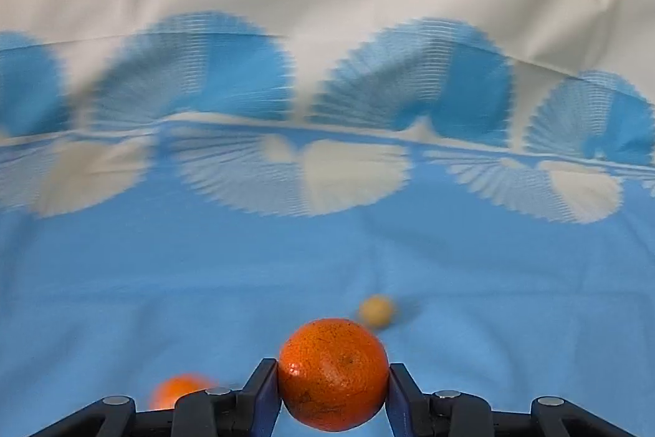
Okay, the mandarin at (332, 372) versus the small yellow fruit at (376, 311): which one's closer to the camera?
The mandarin
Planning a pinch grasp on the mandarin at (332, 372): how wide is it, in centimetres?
3.0 centimetres
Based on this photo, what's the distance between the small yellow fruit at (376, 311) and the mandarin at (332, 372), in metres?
0.210 metres
